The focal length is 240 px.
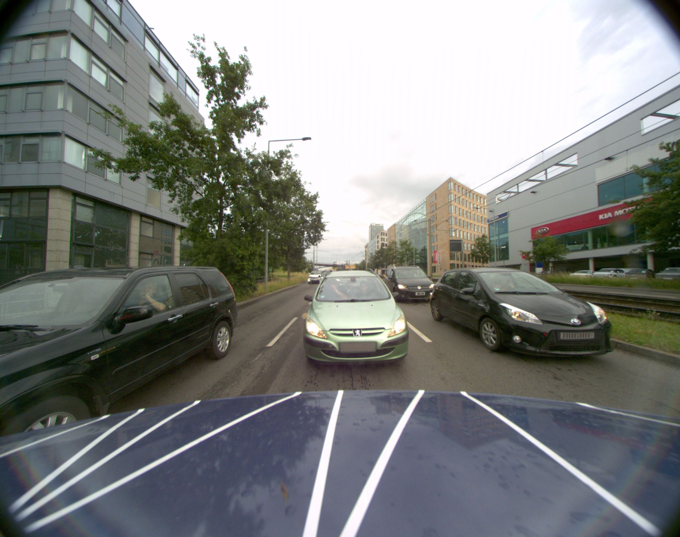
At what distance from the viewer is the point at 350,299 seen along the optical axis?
618cm

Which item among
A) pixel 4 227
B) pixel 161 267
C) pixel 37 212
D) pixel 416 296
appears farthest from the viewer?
pixel 161 267

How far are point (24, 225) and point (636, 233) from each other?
43.5 metres

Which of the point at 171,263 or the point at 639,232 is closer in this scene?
the point at 639,232

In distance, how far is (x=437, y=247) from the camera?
77883 millimetres

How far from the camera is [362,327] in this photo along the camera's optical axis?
360cm

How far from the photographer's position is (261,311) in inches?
392

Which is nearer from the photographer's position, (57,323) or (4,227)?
(57,323)

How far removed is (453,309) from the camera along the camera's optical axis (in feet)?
17.9

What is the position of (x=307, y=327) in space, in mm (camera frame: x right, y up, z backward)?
(-541, -889, -3765)

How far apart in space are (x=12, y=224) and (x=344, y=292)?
77.3 feet

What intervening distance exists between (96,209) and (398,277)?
72.0 ft

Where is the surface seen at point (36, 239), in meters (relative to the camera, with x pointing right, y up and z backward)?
(-19.47, 2.03, -15.25)

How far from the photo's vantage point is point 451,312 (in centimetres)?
581

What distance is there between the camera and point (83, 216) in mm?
16558

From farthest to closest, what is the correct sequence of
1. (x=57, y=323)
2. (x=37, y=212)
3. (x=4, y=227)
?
1. (x=37, y=212)
2. (x=4, y=227)
3. (x=57, y=323)

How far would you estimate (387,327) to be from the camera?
363 cm

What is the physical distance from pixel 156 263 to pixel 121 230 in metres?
4.42

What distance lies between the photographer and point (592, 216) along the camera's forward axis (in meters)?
32.3

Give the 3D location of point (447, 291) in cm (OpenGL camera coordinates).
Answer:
(273, -53, -615)

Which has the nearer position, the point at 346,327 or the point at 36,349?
the point at 36,349

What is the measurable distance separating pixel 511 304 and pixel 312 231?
23.8m

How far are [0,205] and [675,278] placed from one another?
176ft
